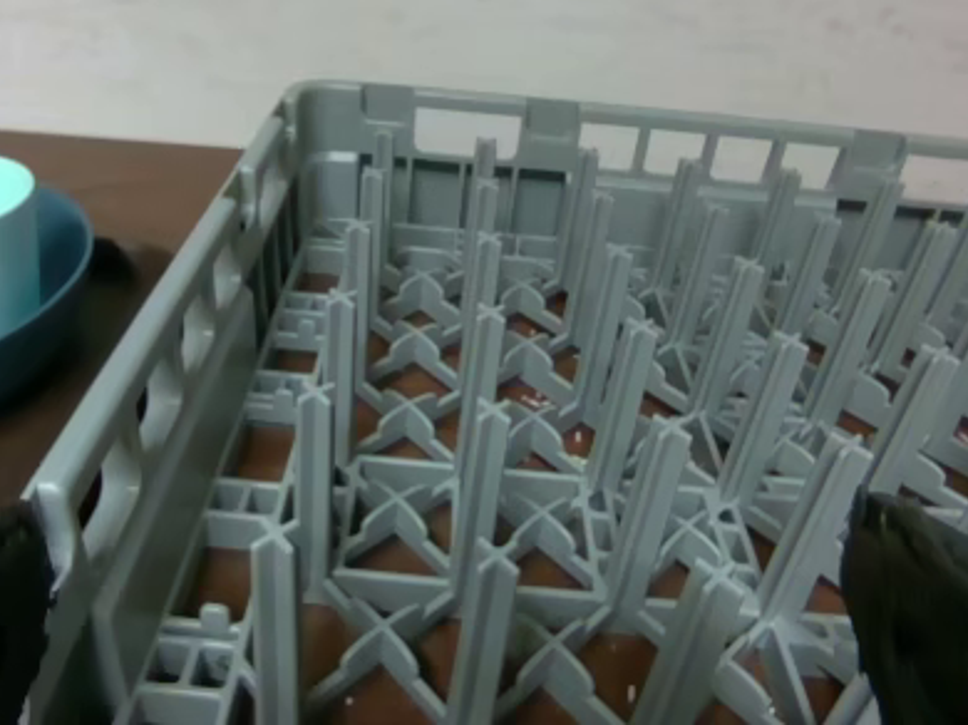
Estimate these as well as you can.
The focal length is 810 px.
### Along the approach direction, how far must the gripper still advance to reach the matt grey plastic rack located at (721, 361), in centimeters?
23.3

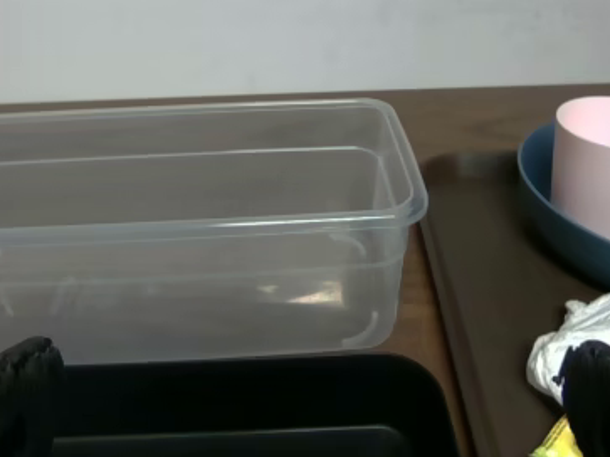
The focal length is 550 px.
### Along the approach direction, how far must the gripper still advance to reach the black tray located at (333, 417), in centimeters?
11.1

